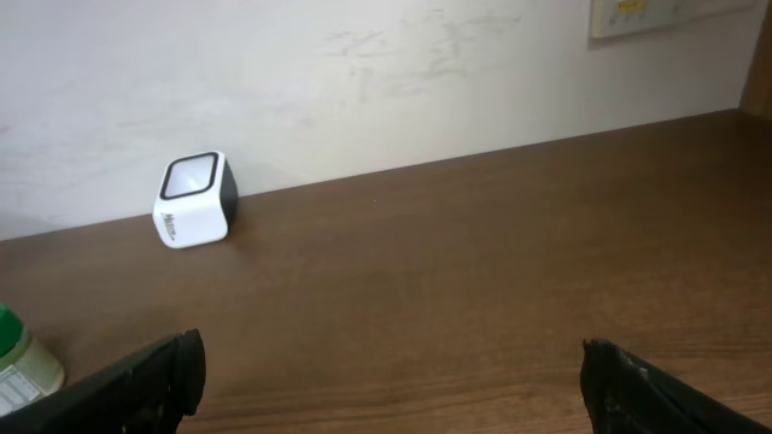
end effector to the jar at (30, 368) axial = 158 mm
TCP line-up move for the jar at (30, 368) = left: 282 mm and down: 169 mm
